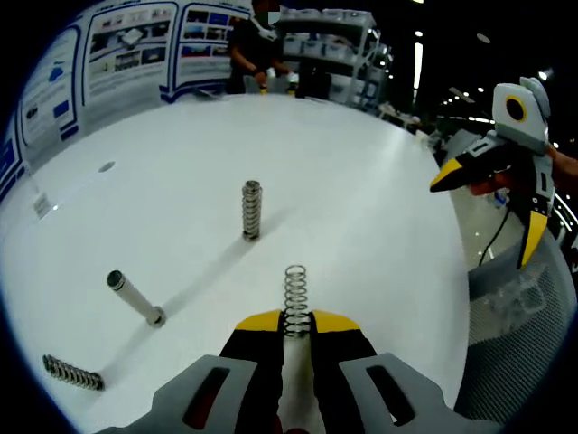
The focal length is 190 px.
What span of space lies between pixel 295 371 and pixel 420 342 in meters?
0.113

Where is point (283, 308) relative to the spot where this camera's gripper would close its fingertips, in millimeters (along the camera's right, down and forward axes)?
(-10, 6, 16)

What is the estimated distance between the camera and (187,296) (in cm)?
12.2

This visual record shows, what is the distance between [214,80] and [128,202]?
2.385 m

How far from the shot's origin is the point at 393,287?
15.8 cm

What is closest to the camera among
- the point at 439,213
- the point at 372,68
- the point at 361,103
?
the point at 439,213

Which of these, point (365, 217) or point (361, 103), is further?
point (361, 103)

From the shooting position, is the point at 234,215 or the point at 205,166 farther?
the point at 205,166

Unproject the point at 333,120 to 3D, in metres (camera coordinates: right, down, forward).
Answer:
(0.167, -0.405, 0.683)

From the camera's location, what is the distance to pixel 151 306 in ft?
0.300

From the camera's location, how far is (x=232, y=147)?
32.0cm

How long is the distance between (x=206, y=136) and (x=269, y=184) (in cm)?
22.7

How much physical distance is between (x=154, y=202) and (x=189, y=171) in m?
0.077

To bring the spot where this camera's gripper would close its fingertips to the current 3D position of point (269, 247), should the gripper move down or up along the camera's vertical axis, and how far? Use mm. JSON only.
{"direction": "up", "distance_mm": 35}

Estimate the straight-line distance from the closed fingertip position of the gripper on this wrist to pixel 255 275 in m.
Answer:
0.049

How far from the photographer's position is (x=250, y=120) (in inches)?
18.96

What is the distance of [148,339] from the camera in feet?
0.287

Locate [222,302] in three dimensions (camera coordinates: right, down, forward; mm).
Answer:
(-51, 59, 126)

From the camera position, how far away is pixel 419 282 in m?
0.166

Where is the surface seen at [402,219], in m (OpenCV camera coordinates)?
(0.159, -0.003, 0.245)

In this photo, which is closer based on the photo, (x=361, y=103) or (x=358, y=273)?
(x=358, y=273)

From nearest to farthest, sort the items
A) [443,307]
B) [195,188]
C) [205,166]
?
[443,307] → [195,188] → [205,166]

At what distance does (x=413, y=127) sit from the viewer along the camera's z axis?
13.202 feet

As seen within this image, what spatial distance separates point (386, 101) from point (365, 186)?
18.481 feet

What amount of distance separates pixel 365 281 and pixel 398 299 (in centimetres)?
3.9

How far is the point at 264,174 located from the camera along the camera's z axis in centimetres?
26.3

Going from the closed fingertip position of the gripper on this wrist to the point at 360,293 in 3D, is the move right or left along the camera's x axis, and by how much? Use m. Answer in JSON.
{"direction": "right", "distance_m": 0.056}
